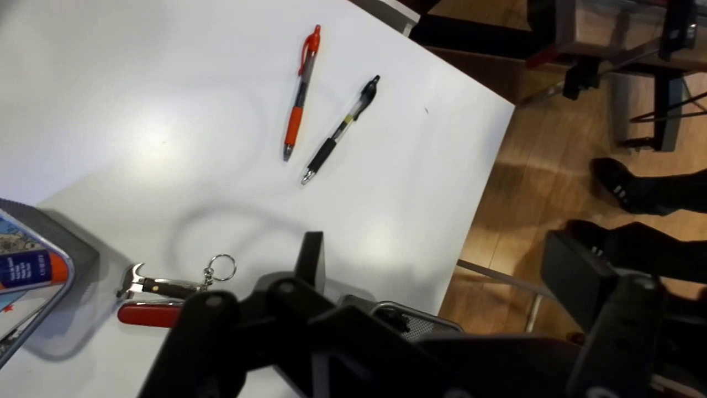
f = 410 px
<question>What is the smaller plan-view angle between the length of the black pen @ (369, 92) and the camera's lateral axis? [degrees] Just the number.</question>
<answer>54</answer>
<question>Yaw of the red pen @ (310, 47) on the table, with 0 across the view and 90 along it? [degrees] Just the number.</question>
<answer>77</answer>
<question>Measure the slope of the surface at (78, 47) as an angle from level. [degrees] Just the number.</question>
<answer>0</answer>
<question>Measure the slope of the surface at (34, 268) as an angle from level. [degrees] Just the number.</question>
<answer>24</answer>
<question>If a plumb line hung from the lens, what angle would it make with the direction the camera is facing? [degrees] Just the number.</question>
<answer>18</answer>
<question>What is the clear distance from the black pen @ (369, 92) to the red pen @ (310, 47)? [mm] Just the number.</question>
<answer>21</answer>
